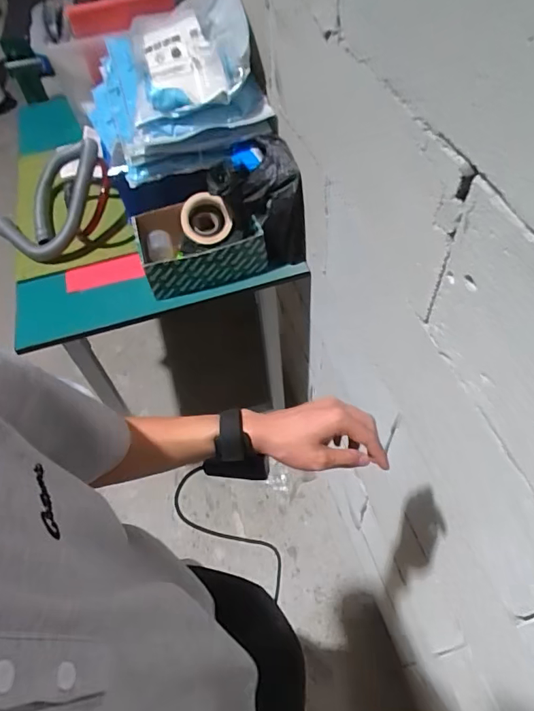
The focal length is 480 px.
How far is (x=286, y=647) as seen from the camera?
0.49m

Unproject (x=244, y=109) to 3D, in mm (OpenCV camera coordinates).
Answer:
(-46, -502, 991)

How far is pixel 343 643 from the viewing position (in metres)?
1.25

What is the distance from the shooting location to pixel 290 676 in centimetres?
47.5

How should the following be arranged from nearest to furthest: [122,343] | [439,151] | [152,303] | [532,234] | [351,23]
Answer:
[532,234] → [439,151] → [351,23] → [152,303] → [122,343]

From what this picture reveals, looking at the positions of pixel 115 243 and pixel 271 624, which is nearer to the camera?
pixel 271 624

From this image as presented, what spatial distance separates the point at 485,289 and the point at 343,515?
1.12m

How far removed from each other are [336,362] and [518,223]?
0.72 metres

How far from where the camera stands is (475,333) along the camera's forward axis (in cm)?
48.5

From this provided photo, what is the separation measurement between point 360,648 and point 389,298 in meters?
0.93

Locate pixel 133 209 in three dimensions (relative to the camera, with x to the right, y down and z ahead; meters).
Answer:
(-0.286, -0.314, 1.040)

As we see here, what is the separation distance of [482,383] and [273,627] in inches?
12.98

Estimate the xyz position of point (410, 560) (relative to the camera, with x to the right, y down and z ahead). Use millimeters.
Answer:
(263, 376, 886)

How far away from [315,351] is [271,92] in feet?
1.85

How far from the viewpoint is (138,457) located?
482 millimetres

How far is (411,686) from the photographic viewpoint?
116.2 centimetres

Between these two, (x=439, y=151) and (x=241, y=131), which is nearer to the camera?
(x=439, y=151)

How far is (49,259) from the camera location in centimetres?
108.7

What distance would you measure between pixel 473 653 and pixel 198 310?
1282 millimetres

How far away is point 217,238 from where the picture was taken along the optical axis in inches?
41.50

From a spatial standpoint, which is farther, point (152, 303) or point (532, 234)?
point (152, 303)

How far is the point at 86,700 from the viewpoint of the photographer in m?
0.24

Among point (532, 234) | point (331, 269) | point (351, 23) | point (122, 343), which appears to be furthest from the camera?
point (122, 343)
